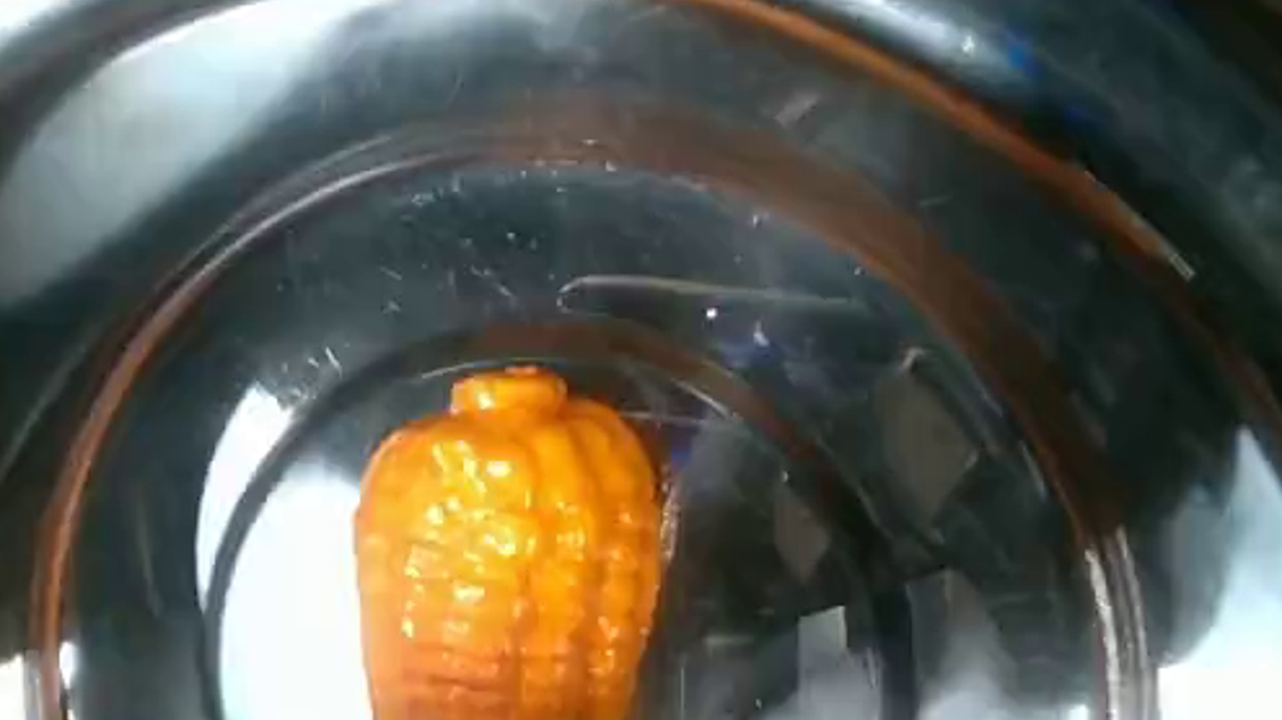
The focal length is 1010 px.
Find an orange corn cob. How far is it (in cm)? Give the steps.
Location: (506, 524)
Endpoints: (374, 704), (628, 704)
Apparent size = 628 - 374 = 254 px
Real size ≈ 3.2 cm
Depth = focal length · real size / apparent size = 1010 · 3.2 / 254 = 12.7 cm
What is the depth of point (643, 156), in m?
0.17
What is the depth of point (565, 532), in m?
0.12
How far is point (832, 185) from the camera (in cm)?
16.2
